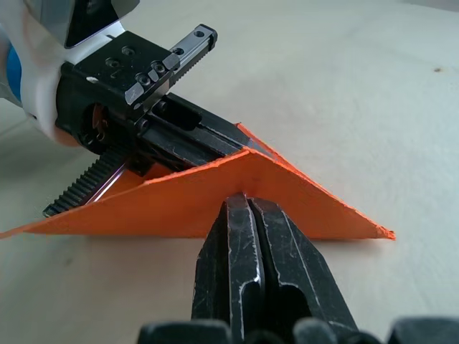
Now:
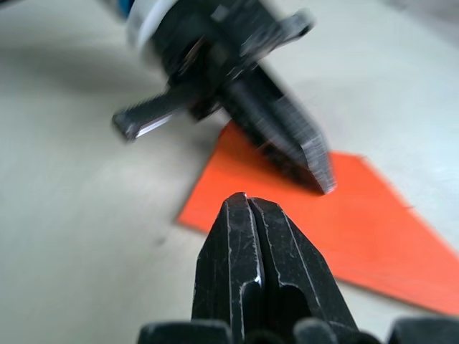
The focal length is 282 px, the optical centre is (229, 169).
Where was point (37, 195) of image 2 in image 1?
out of view
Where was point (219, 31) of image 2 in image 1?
moved
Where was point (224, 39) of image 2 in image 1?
moved
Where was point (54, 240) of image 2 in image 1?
out of view
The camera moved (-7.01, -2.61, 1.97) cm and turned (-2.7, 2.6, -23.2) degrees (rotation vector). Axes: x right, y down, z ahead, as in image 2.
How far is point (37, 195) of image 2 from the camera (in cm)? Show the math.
Same point in image 1: out of view, so can't triangulate
Depth by eye ≈ 12.6 cm
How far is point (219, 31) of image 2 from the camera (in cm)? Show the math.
Same point in image 1: it moved, so can't triangulate
Depth by eye ≈ 11.3 cm
